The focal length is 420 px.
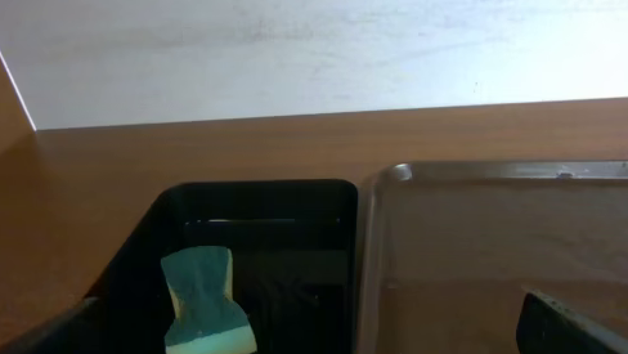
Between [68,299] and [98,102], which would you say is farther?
[98,102]

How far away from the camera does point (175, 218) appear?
1.327 ft

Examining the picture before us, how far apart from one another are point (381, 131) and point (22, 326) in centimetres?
43.0

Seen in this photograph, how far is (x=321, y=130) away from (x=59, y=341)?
0.510m

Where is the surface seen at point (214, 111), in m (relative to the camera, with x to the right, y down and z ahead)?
(-0.154, -0.102, 0.648)

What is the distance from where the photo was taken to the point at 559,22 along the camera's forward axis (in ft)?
1.743

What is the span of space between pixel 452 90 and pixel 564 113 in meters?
0.147

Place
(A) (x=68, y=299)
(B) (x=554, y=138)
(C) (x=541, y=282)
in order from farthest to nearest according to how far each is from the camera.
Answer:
(B) (x=554, y=138), (A) (x=68, y=299), (C) (x=541, y=282)

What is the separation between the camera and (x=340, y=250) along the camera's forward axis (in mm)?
361

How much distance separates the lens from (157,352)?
0.291 meters

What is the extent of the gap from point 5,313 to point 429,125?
1.620 feet

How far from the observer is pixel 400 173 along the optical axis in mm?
444

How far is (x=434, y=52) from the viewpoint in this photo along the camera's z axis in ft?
1.863

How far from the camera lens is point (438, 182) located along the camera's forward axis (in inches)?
17.13

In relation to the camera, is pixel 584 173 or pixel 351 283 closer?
pixel 351 283

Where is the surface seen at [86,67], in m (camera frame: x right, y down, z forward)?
(-0.345, -0.166, 0.631)

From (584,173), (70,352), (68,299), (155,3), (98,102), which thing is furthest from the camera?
(98,102)

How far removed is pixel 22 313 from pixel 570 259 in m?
0.440

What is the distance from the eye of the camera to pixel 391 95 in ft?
1.988

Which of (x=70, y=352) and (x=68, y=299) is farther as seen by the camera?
(x=68, y=299)

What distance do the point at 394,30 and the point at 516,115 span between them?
0.201 m

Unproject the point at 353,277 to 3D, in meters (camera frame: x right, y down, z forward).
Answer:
(0.030, 0.076, 0.317)

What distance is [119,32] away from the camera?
0.597 m
